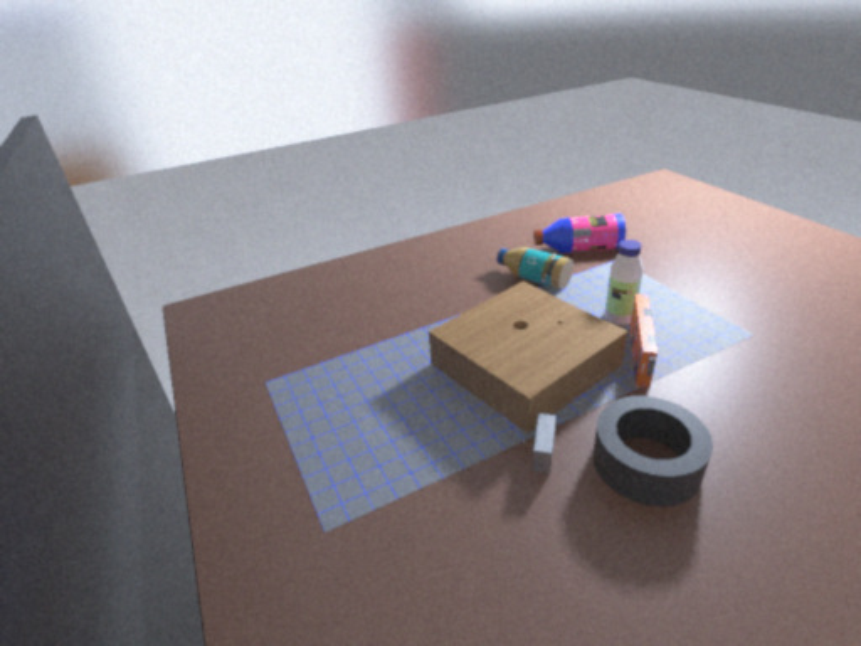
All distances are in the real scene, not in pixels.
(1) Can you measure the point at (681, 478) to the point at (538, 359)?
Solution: roughly 21.1 cm
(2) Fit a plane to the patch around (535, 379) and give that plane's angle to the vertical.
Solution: roughly 90 deg
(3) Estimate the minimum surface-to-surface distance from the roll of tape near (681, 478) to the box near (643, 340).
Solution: roughly 7.1 cm
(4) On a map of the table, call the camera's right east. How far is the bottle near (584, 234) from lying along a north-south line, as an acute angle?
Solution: roughly 89 deg
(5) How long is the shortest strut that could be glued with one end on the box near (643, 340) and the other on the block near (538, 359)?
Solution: roughly 1.5 cm
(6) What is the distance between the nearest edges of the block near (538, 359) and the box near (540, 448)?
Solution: roughly 0.8 cm
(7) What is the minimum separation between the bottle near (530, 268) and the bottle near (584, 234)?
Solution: roughly 5.0 cm
